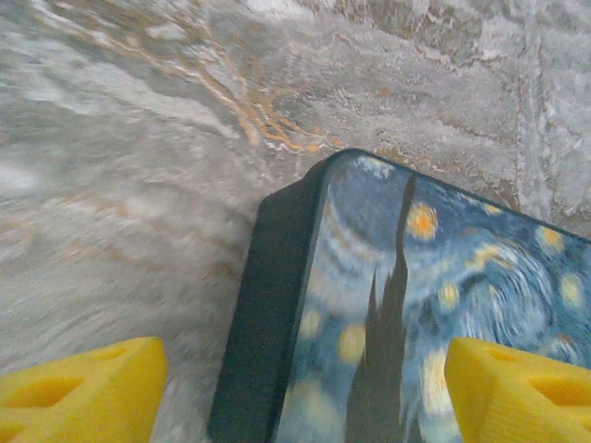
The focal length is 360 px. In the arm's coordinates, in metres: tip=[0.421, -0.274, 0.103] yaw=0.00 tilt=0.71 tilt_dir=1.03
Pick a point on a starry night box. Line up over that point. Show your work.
Starry night box: pixel (406, 305)
Spot straight below the gripper: (291, 351)
Offset right in the image ≈ 0.040 m
Offset up in the image ≈ 0.012 m
Image right, in the arm's axes = (cos(yaw), sin(yaw)) = (cos(0.00), sin(0.00)) = (1.000, 0.000)
Image up, in the arm's axes = (-sin(yaw), cos(yaw)) = (0.000, 1.000)
Move = offset right × image right + offset up × image up = 0.040 × (1.000, 0.000) + 0.012 × (0.000, 1.000) = (0.040, 0.012) m
Target = tip + move = (0.421, -0.274) + (0.040, 0.012) = (0.461, -0.262) m
Length of the move = √(0.040² + 0.012²) = 0.042 m
Lined up already (within 0.02 m)? 0.042 ≥ 0.02, so no
